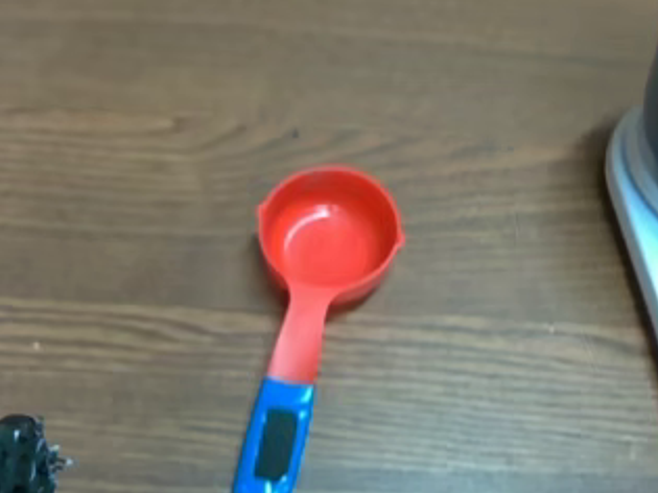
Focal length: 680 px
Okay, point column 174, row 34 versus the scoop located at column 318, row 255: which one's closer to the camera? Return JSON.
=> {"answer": "scoop located at column 318, row 255"}
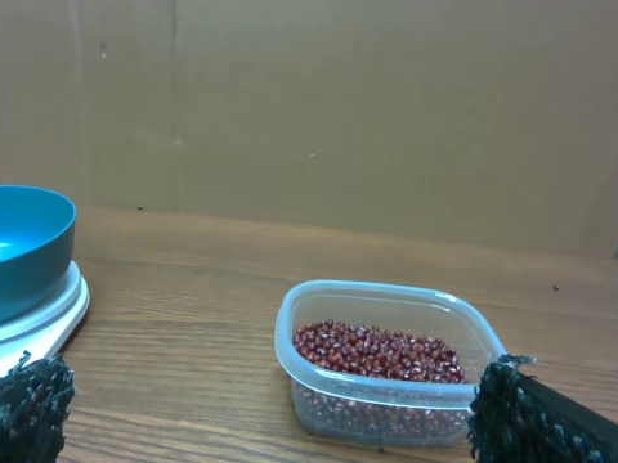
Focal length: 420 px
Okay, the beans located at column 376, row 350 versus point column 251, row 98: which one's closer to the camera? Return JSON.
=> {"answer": "beans located at column 376, row 350"}
